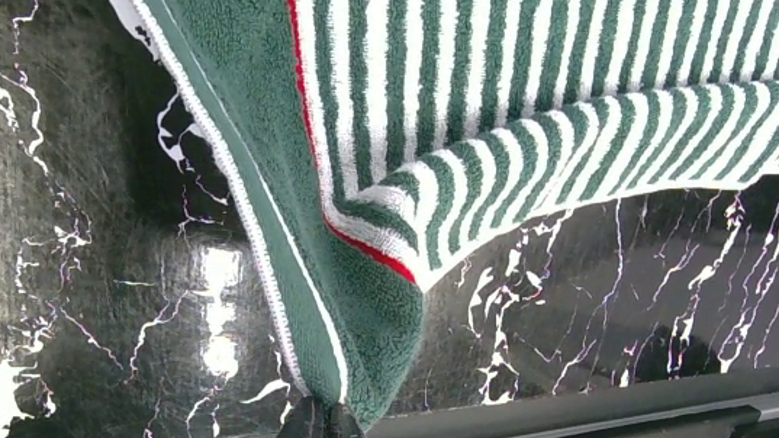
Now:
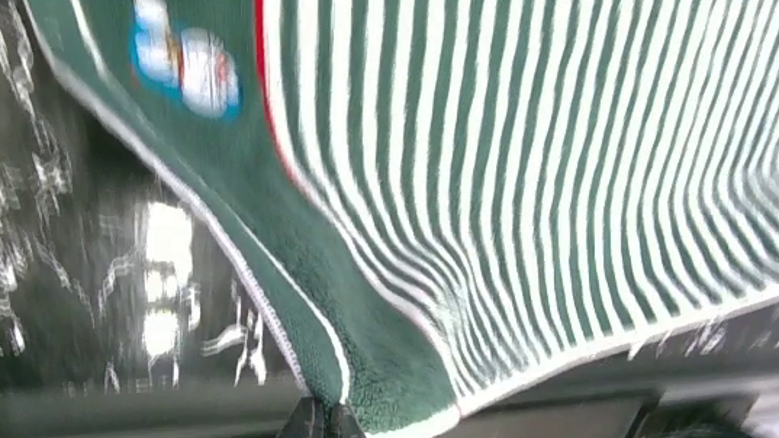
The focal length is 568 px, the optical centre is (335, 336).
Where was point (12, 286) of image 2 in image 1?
[39, 352]
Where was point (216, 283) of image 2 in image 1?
[253, 328]
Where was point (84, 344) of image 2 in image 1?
[118, 406]
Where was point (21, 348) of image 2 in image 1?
[53, 415]
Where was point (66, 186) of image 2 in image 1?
[86, 246]
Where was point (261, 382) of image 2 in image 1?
hidden
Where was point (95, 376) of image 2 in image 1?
out of view
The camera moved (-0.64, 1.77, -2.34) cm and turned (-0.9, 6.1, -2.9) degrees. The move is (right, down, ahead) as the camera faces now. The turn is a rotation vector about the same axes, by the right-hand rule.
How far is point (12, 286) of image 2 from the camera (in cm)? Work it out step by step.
Same point in image 1: (39, 352)
Lens distortion: small
With the camera's turn undone = (39, 352) rotated by (0.9, -6.1, 2.9) degrees = (-43, 326)
Disparity in x = -43 - 12 = -55 px
Pixels from centre = -43 - 335 = -378 px
Depth = (focal length * move right - pixels from centre * move ahead) / disparity = (568 * (-0.64) - (-378) * (-2.34)) / (-55) = (-363.52 - 884.52) / (-55) = -1248.04 / (-55) = 22.7 cm
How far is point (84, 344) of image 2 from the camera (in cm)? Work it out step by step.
Same point in image 1: (118, 406)
Lens distortion: small
With the camera's turn undone = (118, 406) rotated by (0.9, -6.1, 2.9) degrees = (43, 387)
Disparity in y = 387 - 344 = 43 px
Pixels from centre = 387 - 336 = 51 px
Depth = (focal length * move down - pixels from centre * move ahead) / disparity = (568 * 1.77 - 51 * (-2.34)) / 43 = (1005.36 - (-119.34)) / 43 = 1124.7 / 43 = 26.2 cm
